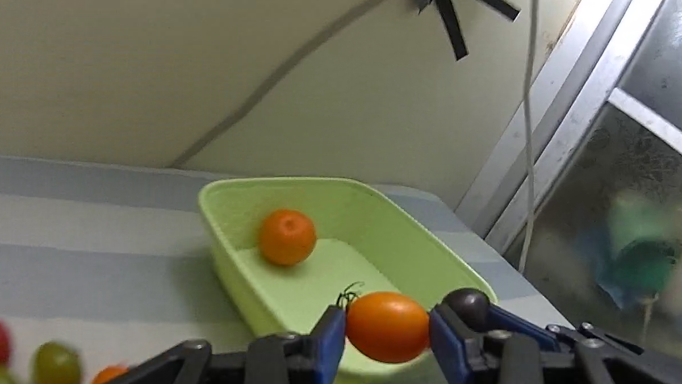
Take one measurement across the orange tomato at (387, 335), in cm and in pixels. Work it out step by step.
Physical size ~ 2.6 cm
Opposite edges: (387, 291), (387, 363)
Apparent size = 363 - 291 = 72 px
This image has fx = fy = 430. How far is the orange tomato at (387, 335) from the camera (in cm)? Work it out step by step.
Distance from the camera = focal length * physical size / apparent size = 430 * 2.6 / 72 = 15.5 cm
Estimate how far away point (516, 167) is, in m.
0.616
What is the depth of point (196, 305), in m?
0.243
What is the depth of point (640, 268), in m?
0.517
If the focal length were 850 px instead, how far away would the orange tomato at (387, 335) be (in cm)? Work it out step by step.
Distance from the camera = focal length * physical size / apparent size = 850 * 2.6 / 72 = 30.7 cm
